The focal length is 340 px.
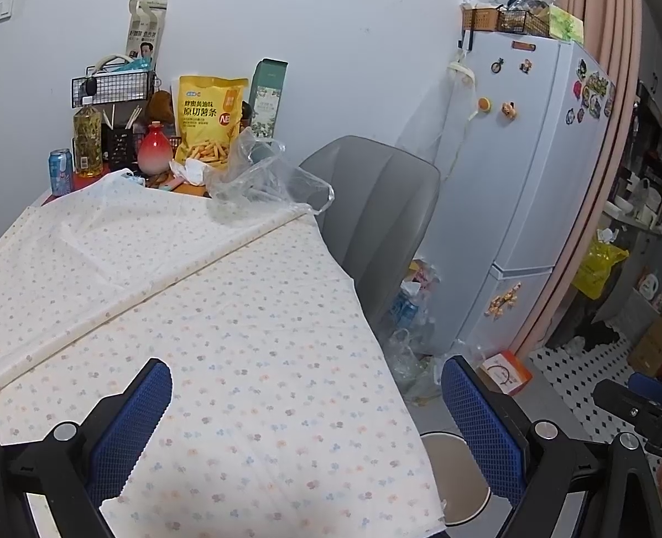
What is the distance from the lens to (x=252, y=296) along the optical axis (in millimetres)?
494

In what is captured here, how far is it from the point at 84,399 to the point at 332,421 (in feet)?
0.899

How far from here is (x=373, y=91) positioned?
1170 millimetres

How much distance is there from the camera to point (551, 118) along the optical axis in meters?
0.846

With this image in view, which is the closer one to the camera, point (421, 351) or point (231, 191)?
point (231, 191)

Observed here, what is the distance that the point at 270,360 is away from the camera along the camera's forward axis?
1.308 ft

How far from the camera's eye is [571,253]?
1.209m

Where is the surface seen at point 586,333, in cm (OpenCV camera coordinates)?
(179.4, 44.8, 184.8)

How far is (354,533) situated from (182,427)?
0.195 meters

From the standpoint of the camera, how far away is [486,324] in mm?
1268

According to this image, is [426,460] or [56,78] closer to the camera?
[426,460]

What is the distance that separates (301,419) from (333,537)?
0.136 meters

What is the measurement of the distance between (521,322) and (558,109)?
0.973 meters

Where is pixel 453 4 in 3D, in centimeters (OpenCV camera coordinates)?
(53.5, -108.9, 102.6)

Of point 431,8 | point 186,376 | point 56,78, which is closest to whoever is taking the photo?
point 186,376

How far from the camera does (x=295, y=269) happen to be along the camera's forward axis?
578mm

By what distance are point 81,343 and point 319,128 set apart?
1.087 metres

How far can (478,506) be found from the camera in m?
0.558

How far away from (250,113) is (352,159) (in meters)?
0.358

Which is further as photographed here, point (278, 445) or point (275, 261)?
point (275, 261)

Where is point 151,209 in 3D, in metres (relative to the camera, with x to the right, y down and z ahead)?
(-0.361, -0.120, 0.613)

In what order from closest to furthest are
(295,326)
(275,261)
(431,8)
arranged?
(295,326), (275,261), (431,8)

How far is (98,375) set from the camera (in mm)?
306
